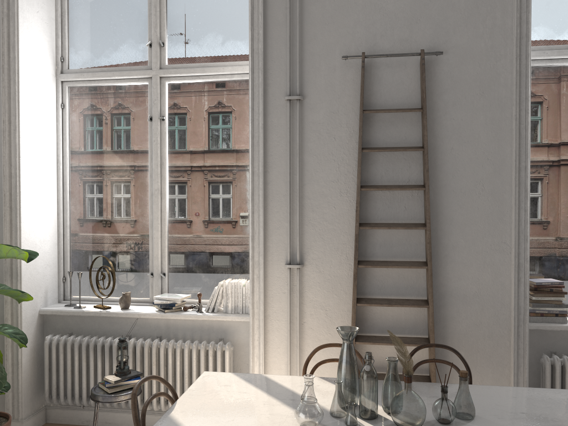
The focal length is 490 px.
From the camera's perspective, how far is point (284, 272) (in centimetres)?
346

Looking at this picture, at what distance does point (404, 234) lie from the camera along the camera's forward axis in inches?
131

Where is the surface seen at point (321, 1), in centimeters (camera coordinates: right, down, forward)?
(26, -148, 338)

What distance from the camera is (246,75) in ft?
13.0

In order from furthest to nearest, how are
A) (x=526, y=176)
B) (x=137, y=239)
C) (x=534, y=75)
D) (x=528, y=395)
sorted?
(x=137, y=239), (x=534, y=75), (x=526, y=176), (x=528, y=395)

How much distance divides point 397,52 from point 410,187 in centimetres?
92

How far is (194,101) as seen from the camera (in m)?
4.06

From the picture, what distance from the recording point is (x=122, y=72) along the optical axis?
161 inches

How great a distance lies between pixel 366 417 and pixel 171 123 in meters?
2.82

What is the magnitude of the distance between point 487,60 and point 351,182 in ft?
3.88

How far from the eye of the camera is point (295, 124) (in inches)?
135

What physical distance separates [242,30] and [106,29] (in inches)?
46.6

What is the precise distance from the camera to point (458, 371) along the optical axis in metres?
2.93

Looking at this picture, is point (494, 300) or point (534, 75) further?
point (534, 75)

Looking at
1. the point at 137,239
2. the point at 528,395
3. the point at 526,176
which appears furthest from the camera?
the point at 137,239

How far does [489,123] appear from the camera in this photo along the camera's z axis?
3.23 m

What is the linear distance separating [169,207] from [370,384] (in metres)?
2.44

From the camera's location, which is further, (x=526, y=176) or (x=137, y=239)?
(x=137, y=239)

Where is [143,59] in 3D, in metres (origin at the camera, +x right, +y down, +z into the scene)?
(-1.18, -1.32, 4.12)

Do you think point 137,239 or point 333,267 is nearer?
point 333,267

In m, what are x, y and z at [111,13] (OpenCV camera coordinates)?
(-1.46, -1.72, 4.15)

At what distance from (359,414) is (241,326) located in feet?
5.29

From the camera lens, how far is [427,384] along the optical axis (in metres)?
2.73
